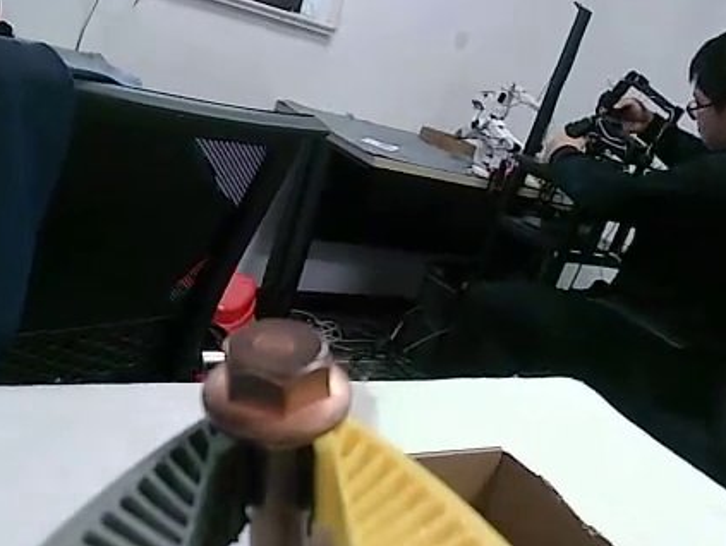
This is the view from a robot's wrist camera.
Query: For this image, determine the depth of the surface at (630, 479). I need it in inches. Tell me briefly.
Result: The surface at (630, 479) is at a depth of 23.8 inches.
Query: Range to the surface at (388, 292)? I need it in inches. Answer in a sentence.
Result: In camera coordinates, the surface at (388, 292) has a depth of 87.6 inches.
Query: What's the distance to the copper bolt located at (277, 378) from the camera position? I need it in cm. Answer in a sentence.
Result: In this image, the depth of the copper bolt located at (277, 378) is roughly 10.9 centimeters.
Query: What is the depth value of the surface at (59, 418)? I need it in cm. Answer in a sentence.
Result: The surface at (59, 418) appears at a camera distance of 42.5 centimeters.
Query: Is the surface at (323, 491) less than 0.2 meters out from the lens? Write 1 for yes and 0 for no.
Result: 1
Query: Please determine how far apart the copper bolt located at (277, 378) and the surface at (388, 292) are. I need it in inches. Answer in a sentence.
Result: A string stretched from the copper bolt located at (277, 378) to the surface at (388, 292) would measure 83.4 inches.
